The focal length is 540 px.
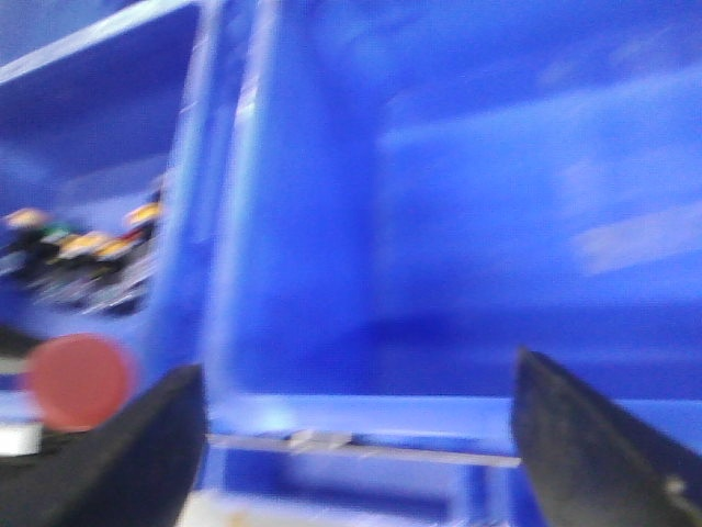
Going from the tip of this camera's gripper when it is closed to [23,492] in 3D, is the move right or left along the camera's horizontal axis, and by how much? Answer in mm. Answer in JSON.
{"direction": "left", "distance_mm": 45}

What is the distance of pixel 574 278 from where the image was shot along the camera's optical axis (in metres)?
0.361

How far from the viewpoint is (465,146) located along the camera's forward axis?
0.440 metres

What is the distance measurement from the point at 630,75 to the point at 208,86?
0.302 metres

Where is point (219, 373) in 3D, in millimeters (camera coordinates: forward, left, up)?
(262, 62, -59)

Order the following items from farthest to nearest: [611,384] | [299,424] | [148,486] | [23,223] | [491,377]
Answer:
[23,223] → [491,377] → [611,384] → [299,424] → [148,486]

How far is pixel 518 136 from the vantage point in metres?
0.422

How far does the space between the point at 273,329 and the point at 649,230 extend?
9.76 inches

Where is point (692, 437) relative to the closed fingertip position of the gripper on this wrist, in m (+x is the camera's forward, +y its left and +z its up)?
(0.047, -0.101, -0.024)

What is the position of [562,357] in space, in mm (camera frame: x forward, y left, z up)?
(343, -136, -67)

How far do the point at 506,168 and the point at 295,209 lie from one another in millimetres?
176

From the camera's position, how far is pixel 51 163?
2.197 ft

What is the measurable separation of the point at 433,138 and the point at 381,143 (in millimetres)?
47

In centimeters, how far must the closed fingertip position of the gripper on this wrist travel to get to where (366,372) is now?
27.7

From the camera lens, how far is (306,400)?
0.766 ft

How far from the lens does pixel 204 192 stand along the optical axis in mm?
345

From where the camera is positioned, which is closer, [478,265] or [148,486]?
[148,486]

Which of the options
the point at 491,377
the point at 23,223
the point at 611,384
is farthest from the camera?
the point at 23,223

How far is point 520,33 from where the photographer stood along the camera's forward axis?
1.375 feet

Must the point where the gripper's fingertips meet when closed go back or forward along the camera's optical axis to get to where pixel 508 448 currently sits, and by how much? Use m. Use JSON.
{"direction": "forward", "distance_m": 0.078}

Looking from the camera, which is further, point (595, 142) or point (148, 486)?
point (595, 142)

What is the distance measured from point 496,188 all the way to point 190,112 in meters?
0.228

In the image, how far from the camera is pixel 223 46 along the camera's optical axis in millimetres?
390

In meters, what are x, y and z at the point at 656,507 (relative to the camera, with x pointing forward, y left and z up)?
(0.065, -0.037, -0.031)

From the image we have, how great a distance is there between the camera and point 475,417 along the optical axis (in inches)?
7.78

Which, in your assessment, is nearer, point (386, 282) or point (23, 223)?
point (386, 282)

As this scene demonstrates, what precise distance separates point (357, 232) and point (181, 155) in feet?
0.454
